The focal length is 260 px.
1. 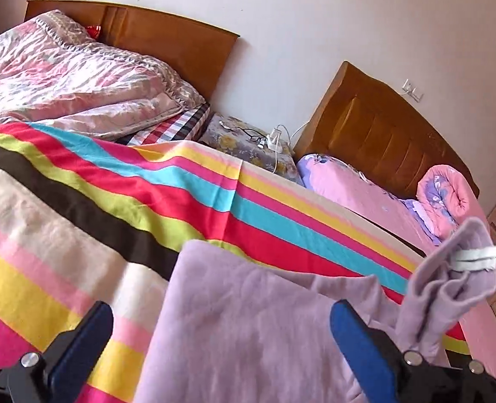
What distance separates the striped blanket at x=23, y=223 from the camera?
Roughly 19.3 centimeters
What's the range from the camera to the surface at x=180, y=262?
Roughly 25.1 centimeters
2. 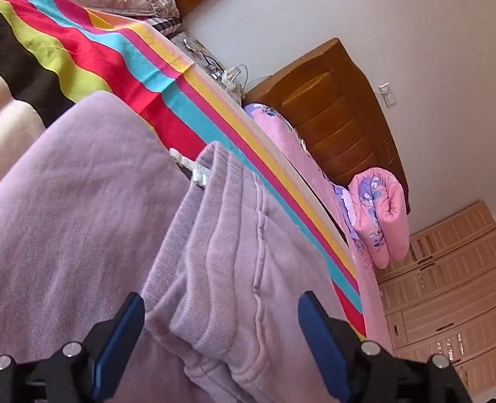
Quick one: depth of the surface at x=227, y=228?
Roughly 18.7 centimeters
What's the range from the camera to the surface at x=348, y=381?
Roughly 6.2 centimeters
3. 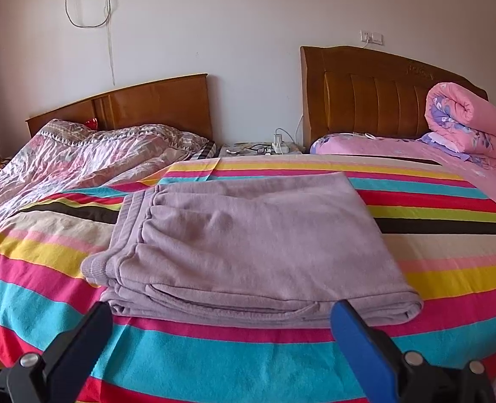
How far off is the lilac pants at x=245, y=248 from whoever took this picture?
Roughly 26.4 centimeters
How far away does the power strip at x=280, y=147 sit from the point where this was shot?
Roughly 152.9 centimeters
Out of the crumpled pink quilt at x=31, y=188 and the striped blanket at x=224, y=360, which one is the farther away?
The crumpled pink quilt
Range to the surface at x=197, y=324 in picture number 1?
Roughly 20.2 centimeters
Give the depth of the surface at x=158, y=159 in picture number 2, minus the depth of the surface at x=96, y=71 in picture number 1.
-79.3 centimeters
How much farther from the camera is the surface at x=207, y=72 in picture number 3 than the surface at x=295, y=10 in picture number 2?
38.8 centimeters
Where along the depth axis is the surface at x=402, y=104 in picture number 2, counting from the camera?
Roughly 161.2 centimeters
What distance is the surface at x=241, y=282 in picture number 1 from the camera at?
Roughly 26.0 centimeters
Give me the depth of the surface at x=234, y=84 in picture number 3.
Roughly 163.8 centimeters
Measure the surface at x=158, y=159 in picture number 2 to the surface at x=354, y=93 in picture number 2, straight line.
Roughly 162.4 centimeters
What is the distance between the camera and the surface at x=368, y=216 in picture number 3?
Roughly 30.7 centimeters
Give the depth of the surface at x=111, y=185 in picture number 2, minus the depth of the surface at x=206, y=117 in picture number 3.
-154.1 centimeters
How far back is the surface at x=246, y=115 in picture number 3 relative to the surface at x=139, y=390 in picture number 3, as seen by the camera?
Roughly 156.7 centimeters
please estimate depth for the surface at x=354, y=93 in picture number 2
Roughly 147.6 centimeters
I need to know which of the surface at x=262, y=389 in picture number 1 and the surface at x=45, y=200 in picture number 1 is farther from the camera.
The surface at x=45, y=200 in picture number 1
